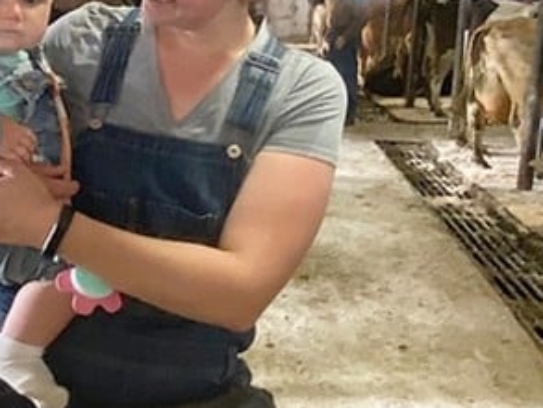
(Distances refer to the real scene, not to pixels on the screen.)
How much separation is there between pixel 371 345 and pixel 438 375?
0.38 m

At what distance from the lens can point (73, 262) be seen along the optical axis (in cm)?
121

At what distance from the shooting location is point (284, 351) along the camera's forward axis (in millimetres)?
4503

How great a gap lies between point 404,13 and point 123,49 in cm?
1349

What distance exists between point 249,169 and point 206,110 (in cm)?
10

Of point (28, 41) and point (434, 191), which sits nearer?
point (28, 41)

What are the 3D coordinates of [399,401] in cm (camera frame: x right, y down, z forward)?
(47, 75, 407)

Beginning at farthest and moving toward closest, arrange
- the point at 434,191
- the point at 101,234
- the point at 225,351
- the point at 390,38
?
1. the point at 390,38
2. the point at 434,191
3. the point at 225,351
4. the point at 101,234

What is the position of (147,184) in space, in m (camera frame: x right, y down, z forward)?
(-0.17, -0.03, 1.35)

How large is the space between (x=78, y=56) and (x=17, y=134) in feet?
0.61

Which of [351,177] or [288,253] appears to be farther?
[351,177]

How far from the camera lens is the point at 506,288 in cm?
574

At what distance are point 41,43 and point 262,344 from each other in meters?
3.21

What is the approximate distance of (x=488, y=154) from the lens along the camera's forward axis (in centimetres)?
1023

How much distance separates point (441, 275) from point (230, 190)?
15.2 ft

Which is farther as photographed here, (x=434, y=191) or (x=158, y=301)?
(x=434, y=191)

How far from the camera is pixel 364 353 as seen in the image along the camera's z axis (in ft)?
15.0

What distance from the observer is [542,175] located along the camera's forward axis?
8892mm

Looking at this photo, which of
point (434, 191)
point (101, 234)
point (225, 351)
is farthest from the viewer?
point (434, 191)

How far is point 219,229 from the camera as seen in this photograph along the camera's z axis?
134 centimetres

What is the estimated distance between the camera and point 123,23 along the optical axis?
4.71 feet

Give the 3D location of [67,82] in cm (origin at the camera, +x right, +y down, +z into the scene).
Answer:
(-29, -17, 143)

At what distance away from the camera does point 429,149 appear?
34.0 feet
